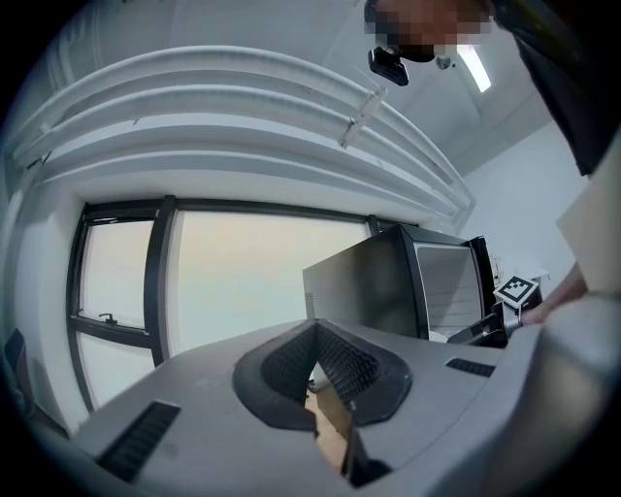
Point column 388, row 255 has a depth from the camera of 166 mm.
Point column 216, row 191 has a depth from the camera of 800 mm.
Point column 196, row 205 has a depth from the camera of 806 mm.
